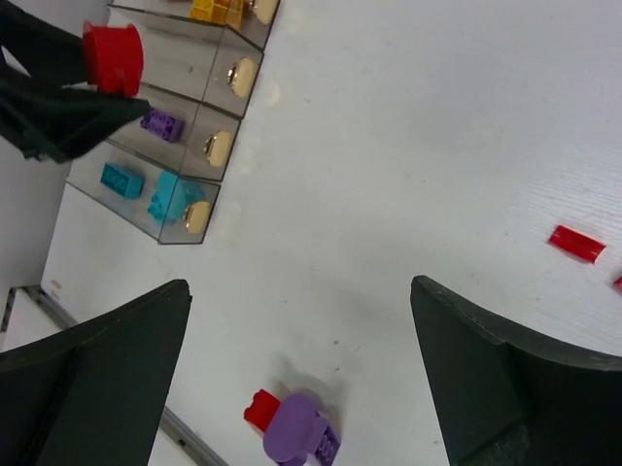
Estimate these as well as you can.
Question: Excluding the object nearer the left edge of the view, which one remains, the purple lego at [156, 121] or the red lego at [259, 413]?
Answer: the red lego

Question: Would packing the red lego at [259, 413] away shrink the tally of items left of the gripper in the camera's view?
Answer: yes

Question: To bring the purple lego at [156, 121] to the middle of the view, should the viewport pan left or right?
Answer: left

